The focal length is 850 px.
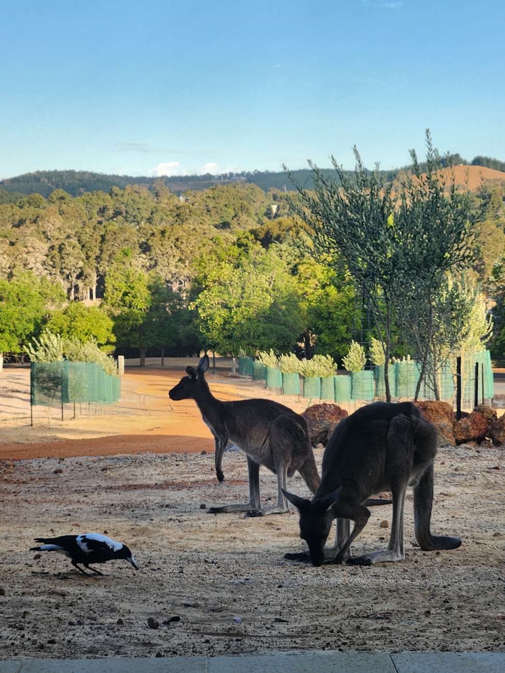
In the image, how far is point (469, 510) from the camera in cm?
1194

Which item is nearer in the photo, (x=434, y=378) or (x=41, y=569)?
(x=41, y=569)

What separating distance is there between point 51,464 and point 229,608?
1200 cm

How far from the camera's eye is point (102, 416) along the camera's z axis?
36025 mm

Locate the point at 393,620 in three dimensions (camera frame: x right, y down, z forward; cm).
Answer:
(108, 218, 649)

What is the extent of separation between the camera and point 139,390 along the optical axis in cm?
5112

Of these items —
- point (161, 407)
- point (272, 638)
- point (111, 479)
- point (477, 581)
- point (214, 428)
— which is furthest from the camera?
point (161, 407)

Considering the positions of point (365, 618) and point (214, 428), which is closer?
point (365, 618)

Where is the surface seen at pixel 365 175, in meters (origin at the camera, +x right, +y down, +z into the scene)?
(3.52, -5.01, 26.40)

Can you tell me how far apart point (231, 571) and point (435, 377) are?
23187 mm

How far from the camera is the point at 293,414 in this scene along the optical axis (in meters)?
11.5

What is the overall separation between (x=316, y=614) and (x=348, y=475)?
1.76 m

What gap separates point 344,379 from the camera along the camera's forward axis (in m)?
36.1

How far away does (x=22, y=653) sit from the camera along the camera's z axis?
219 inches

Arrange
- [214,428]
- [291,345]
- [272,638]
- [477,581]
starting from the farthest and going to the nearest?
[291,345] → [214,428] → [477,581] → [272,638]

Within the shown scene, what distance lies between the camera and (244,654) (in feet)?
18.0

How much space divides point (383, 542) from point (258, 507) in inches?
98.1

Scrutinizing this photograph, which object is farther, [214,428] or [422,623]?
[214,428]

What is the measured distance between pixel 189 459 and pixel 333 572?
9.90m

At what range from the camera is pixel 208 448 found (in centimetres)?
2182

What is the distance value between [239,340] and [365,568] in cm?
5241

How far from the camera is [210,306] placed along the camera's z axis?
6339 centimetres

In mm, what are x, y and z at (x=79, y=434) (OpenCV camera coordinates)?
(-5963, 3374, 29240)
